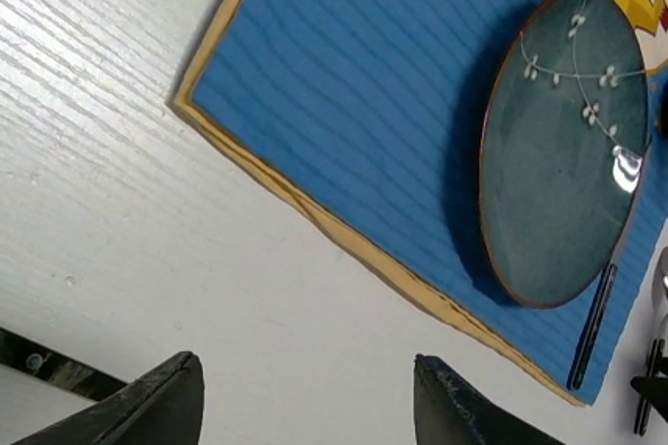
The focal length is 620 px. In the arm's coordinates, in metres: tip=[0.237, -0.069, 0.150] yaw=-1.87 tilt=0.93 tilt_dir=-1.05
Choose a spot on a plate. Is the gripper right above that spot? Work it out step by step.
Plate: at (567, 144)
Spot straight below the gripper: (86, 275)
Offset right in the picture ≈ 0.345 m
Offset up in the picture ≈ 0.050 m
Picture right, in the arm's axes = (cos(yaw), sin(yaw)) = (cos(-1.87), sin(-1.87)) = (-0.295, -0.956)
Picture up, in the arm's axes = (-sin(yaw), cos(yaw)) = (0.956, -0.295)
Move = offset right × picture right + offset up × picture up = 0.345 × (-0.295, -0.956) + 0.050 × (0.956, -0.295) = (-0.054, -0.345) m
New position = tip + move = (0.237, -0.069) + (-0.054, -0.345) = (0.183, -0.414) m
Distance to move = √((-0.054)² + (-0.345)²) = 0.349 m
Lined up (within 0.02 m)? 0.349 ≥ 0.02, so no
